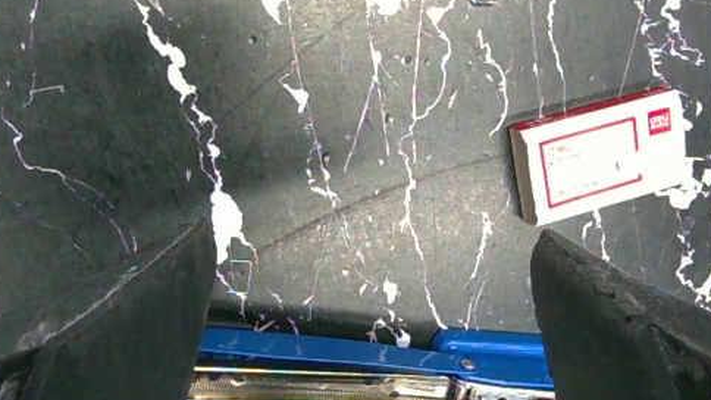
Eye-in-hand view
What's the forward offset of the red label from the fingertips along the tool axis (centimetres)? approx. 8.9 centimetres
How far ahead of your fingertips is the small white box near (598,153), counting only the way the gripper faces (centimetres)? approx. 7.6 centimetres
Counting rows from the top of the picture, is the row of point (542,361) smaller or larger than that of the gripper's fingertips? larger
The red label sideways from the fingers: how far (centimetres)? 11.3 centimetres to the right
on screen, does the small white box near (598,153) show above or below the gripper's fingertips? above
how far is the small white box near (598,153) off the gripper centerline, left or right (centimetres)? 8.7 centimetres to the right
